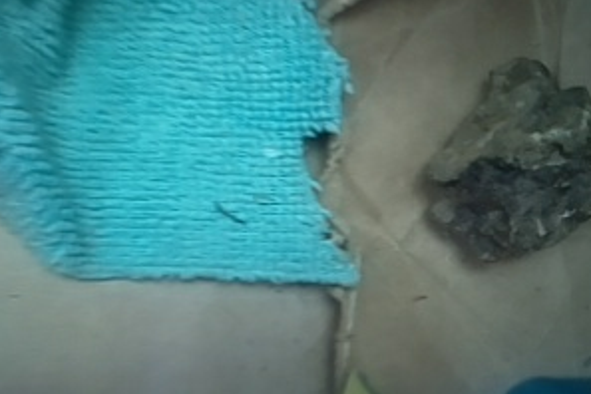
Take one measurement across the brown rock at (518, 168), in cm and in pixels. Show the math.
Real size ≈ 3.0 cm
Edges: (457, 127), (590, 218)
Apparent size = √((590 - 457)² + (218 - 127)²) = 161 px
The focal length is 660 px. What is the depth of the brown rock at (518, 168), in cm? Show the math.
Depth = focal length · real size / apparent size = 660 · 3.0 / 161 = 12.3 cm
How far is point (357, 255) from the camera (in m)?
0.134
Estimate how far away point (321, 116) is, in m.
0.126
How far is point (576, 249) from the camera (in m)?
0.143
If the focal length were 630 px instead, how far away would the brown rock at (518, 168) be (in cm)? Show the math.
Depth = focal length · real size / apparent size = 630 · 3.0 / 161 = 11.7 cm
